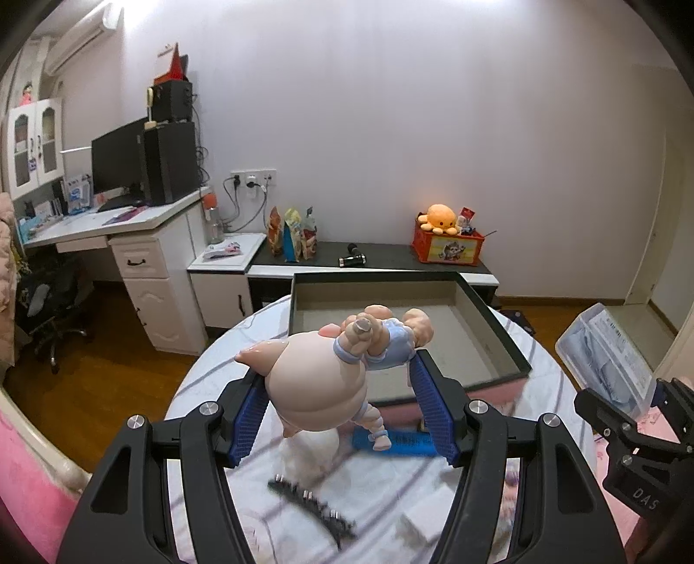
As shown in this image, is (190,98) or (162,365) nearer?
(190,98)

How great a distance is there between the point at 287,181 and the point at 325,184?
0.190m

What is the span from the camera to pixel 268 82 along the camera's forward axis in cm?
96.7

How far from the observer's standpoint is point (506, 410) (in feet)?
0.842

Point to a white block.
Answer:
(421, 521)

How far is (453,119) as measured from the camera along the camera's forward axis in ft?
3.464

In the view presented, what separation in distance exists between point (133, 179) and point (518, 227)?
7.253 ft

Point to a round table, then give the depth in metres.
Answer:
(204, 382), 0.285 metres

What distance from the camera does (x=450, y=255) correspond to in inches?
48.26

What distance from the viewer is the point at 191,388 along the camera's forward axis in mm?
274

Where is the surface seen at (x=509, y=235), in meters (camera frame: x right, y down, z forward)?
(1.024, -0.305, 1.375)

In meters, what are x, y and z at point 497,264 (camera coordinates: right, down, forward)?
(0.993, -0.133, 1.480)

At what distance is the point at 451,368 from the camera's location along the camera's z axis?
31.7 centimetres

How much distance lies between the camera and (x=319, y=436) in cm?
19.0

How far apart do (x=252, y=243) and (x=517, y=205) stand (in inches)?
59.21

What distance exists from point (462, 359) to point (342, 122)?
1.165 metres

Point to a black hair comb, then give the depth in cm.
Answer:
(312, 506), 17.1 cm

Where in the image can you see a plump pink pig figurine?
(319,382)

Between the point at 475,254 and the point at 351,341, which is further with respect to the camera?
the point at 475,254

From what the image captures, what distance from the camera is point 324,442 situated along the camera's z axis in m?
0.190
